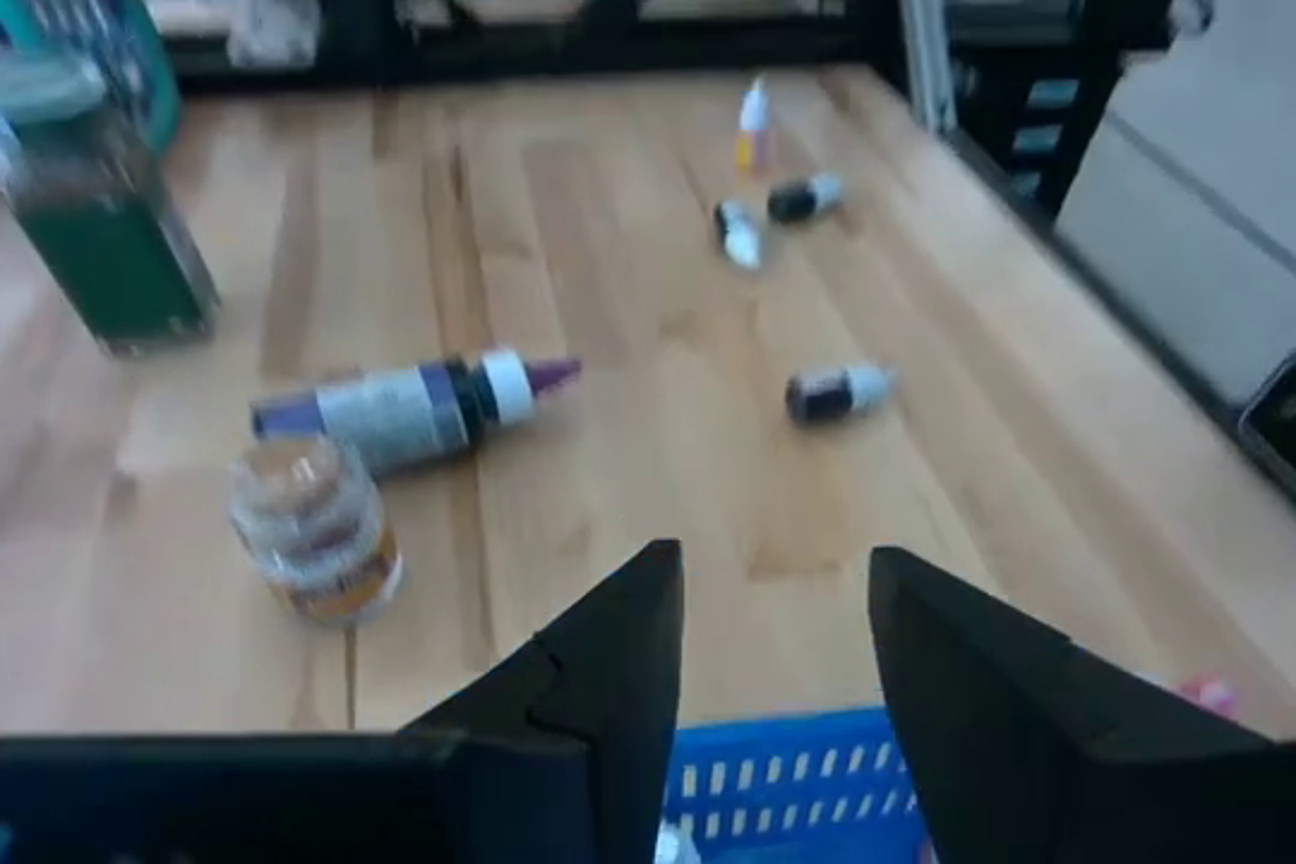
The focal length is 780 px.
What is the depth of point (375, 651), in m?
0.249
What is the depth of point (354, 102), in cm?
50.1
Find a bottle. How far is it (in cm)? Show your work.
Pixel: (409, 416)
Edges: (409, 368), (430, 457)
Apparent size = sqrt((430 - 409)^2 + (457 - 368)^2) = 91 px
Physical size ≈ 3.4 cm
Distance from the camera = focal length * physical size / apparent size = 780 * 3.4 / 91 = 29.1 cm
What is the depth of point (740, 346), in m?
0.364
